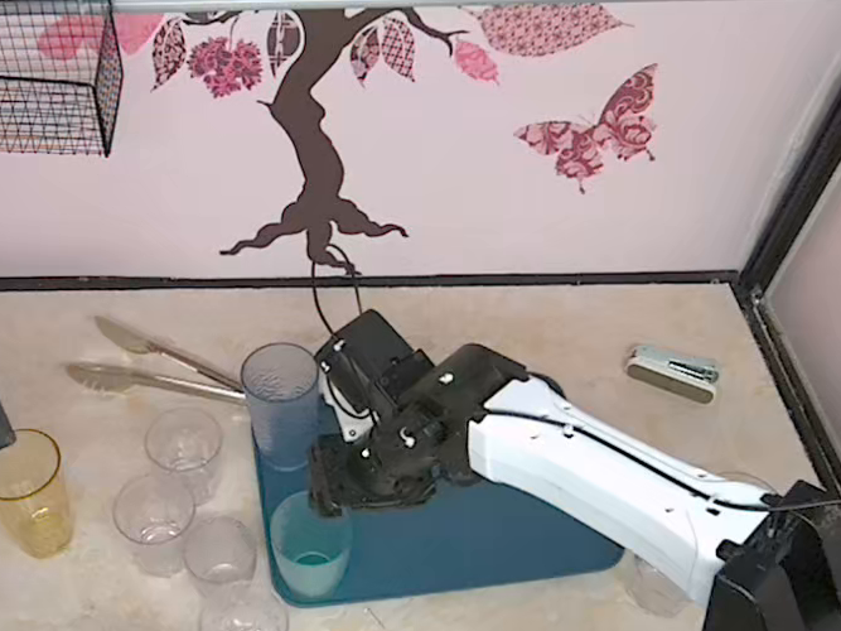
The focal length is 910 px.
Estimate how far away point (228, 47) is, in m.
1.018
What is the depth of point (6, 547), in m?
0.976
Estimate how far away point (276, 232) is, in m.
1.228
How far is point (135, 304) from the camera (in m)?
1.216
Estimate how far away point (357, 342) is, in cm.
69.2
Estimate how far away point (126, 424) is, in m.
1.100
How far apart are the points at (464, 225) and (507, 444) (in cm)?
69.7
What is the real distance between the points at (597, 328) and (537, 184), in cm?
20.2
